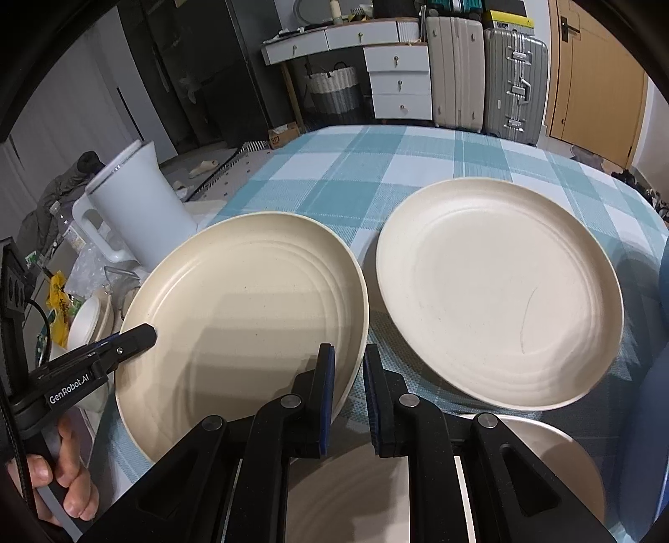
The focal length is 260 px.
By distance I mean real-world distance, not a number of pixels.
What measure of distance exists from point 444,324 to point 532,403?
7.7cm

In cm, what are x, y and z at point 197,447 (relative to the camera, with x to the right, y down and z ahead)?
(-4.0, 4.2, 5.0)

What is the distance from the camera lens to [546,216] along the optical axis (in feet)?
0.593

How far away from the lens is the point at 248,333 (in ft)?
0.497

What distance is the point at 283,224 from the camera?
0.191 meters

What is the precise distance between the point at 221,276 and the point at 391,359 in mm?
141

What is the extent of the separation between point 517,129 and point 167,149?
3360 mm

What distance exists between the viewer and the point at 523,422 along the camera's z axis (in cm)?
9.2

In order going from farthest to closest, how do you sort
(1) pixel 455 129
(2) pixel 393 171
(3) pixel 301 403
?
(1) pixel 455 129 → (2) pixel 393 171 → (3) pixel 301 403

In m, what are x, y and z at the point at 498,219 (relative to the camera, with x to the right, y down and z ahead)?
(0.136, -0.062, 0.196)

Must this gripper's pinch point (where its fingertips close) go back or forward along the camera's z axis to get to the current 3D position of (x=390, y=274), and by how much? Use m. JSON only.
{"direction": "forward", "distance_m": 0.041}

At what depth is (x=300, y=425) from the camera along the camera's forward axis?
6.7 cm

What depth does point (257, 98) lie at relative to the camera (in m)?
1.420

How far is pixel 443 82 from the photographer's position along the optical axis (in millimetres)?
1079

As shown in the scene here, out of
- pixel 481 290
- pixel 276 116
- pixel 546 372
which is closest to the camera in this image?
pixel 546 372

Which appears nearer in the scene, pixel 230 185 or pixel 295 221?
pixel 295 221

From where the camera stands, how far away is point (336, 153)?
0.322 meters

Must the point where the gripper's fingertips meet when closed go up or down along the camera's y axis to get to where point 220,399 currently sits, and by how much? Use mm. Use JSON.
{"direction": "down", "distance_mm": 29}

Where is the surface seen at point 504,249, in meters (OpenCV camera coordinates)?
(0.128, -0.033, 0.181)

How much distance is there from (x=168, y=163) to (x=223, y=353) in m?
3.501

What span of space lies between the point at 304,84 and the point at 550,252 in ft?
6.581

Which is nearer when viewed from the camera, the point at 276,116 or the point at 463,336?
the point at 463,336

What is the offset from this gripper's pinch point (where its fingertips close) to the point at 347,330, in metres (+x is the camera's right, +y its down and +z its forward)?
(-0.001, -0.014, 0.010)

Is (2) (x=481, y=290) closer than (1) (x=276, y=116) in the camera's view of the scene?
Yes

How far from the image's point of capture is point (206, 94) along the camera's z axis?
1.452 meters

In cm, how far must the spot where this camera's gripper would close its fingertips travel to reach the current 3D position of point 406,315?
4.8

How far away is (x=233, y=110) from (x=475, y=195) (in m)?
2.187
